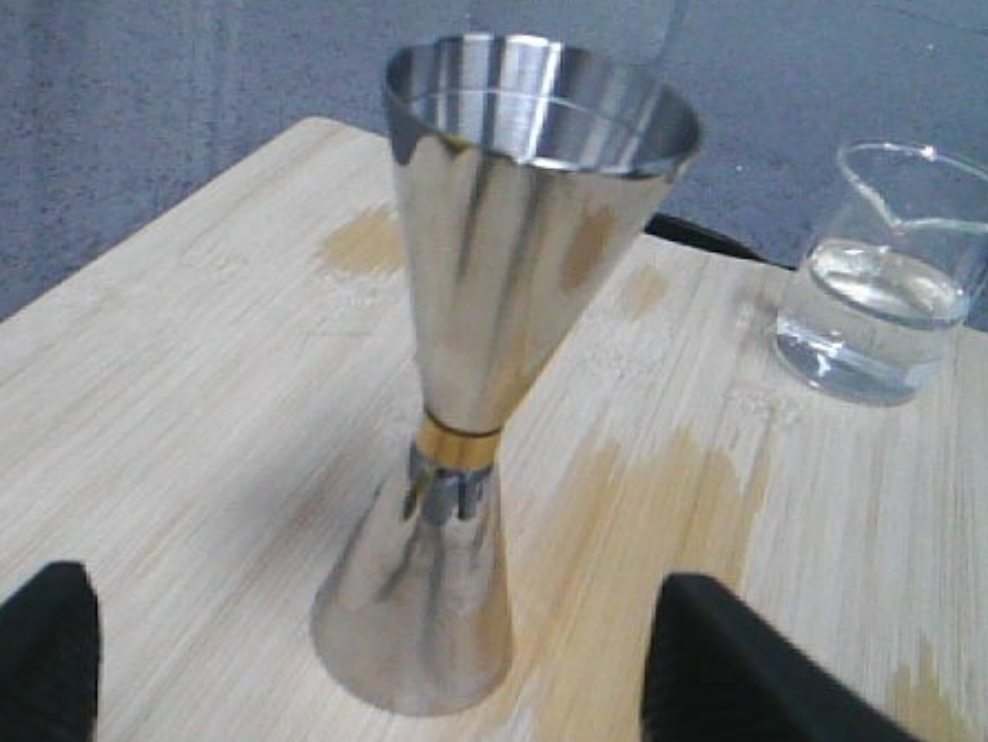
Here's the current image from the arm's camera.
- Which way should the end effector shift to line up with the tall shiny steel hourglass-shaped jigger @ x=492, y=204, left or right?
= right
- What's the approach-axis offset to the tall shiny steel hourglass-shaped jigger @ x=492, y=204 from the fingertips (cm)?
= 4.8
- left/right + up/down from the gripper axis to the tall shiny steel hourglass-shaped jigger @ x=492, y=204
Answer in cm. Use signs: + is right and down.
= [1.6, -3.6]
